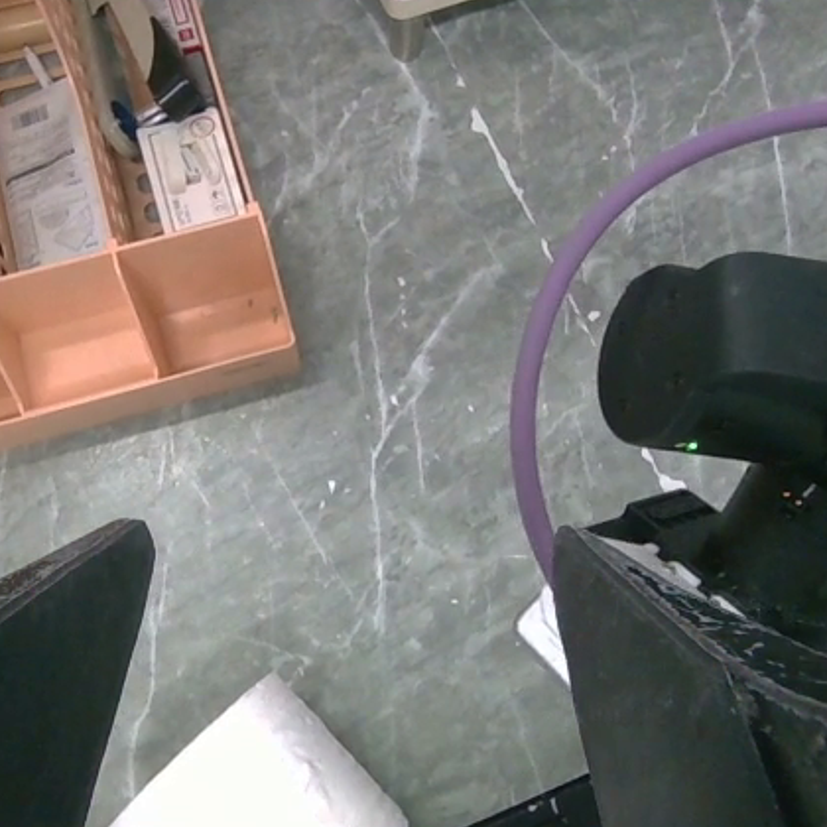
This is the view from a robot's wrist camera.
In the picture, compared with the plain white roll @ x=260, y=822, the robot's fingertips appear higher.
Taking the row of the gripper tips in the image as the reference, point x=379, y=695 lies below it.
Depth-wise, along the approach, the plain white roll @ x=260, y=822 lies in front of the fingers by 0.4in.
